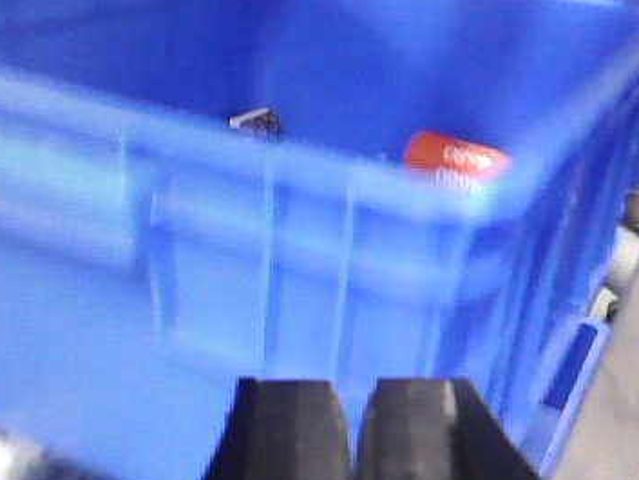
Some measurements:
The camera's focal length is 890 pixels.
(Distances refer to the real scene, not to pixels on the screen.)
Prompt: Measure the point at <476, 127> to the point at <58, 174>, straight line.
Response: ~41.0 cm.

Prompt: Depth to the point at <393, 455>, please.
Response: ~10.0 cm.

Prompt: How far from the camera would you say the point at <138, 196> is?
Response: ~27.4 cm.

